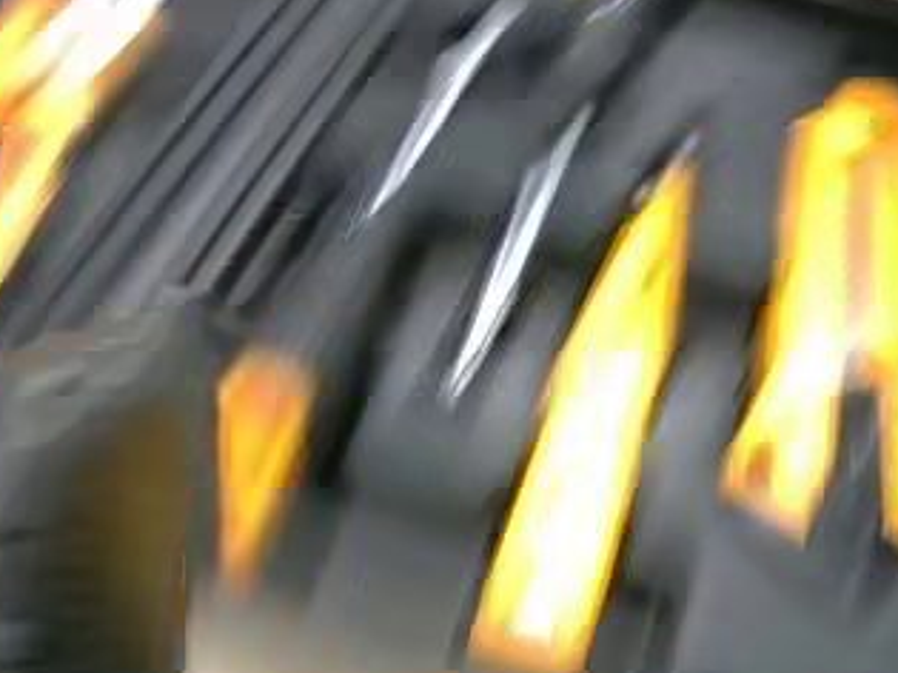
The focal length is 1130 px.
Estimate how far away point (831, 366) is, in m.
0.230
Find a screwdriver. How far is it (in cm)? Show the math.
Position in the image: (565, 526)
Edges: (547, 391), (648, 421)
Apparent size = sqrt((648 - 547)^2 + (421 - 391)^2) = 105 px
Real size ≈ 2.0 cm
Depth = focal length * real size / apparent size = 1130 * 2.0 / 105 = 21.5 cm
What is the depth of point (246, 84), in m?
0.264
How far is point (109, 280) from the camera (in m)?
0.216
